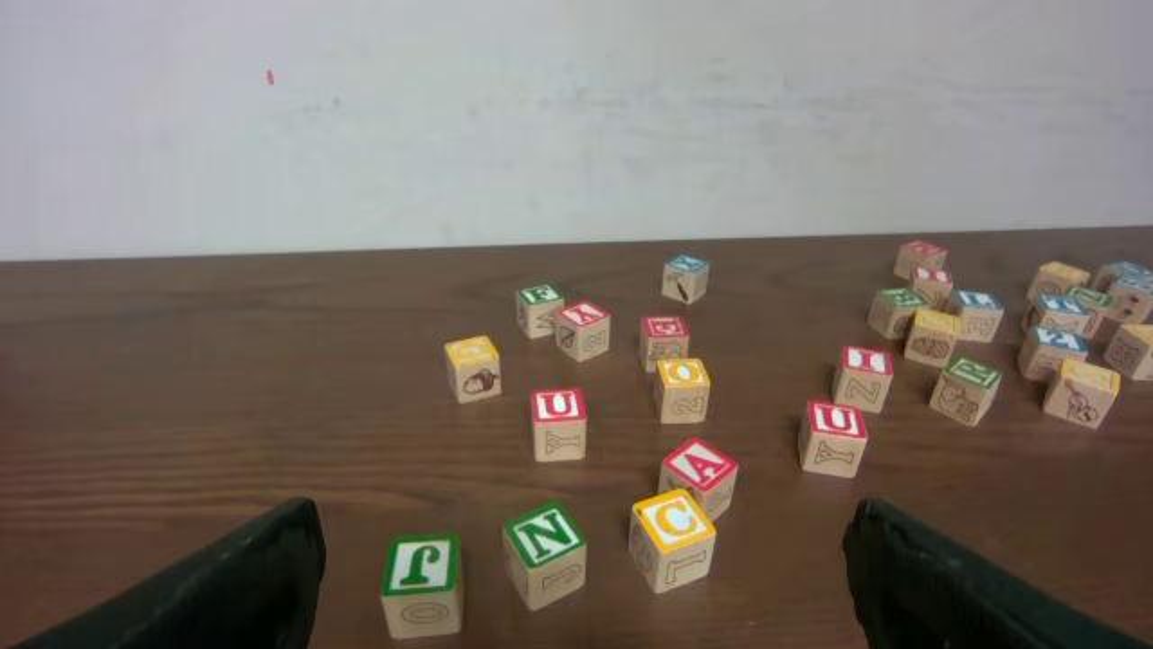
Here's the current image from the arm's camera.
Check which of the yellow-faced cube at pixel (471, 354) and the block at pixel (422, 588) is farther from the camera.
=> the yellow-faced cube
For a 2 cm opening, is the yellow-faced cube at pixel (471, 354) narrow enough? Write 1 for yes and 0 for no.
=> 0
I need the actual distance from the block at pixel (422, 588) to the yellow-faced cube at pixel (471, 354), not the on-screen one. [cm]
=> around 17.2 cm
